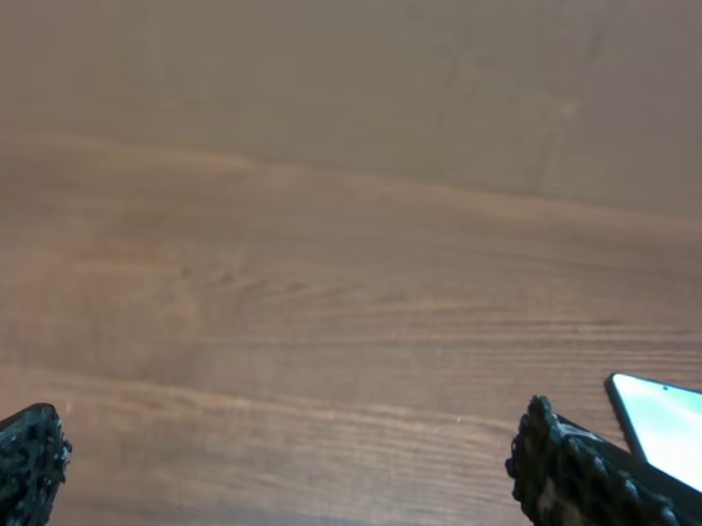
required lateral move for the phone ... Right.
